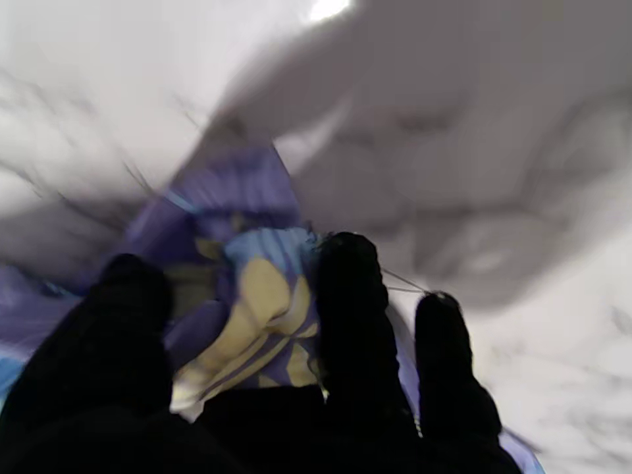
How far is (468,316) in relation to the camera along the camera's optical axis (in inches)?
5.83

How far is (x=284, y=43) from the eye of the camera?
0.093 meters

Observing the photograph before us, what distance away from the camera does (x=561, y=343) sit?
149 millimetres

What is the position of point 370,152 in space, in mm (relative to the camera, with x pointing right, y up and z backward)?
(16, 25, -109)

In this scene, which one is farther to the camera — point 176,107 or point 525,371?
point 525,371

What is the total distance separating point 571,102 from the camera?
3.59 inches

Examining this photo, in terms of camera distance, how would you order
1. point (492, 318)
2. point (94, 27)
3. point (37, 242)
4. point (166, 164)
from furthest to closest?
point (37, 242) → point (492, 318) → point (166, 164) → point (94, 27)

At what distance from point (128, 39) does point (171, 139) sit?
29mm

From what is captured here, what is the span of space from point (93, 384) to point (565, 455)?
0.875 ft

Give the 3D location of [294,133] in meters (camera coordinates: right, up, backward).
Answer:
(-0.007, 0.031, -0.109)

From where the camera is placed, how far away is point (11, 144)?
131 mm

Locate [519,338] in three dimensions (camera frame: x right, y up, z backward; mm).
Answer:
(85, -43, -152)

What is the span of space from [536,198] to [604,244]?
29 mm

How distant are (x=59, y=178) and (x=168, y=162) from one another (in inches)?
2.04

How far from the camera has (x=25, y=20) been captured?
0.328 ft

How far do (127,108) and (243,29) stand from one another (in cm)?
4.7

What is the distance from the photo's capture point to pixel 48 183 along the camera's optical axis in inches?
5.56

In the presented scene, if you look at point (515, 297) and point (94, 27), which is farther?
point (515, 297)

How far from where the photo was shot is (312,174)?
11.7 centimetres

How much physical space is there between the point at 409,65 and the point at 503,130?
31 mm

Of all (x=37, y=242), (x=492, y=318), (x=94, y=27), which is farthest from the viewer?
(x=37, y=242)

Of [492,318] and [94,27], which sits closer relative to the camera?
[94,27]

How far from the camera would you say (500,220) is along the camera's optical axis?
0.116 metres
